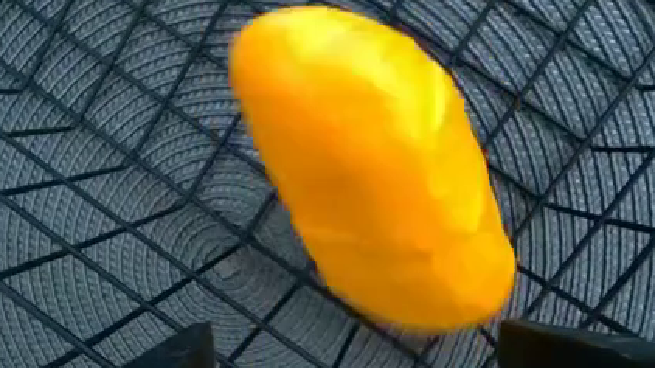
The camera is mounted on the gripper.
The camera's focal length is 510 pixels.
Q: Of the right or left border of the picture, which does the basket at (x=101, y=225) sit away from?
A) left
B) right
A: B
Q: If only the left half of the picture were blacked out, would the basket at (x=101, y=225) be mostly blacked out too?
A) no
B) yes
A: B
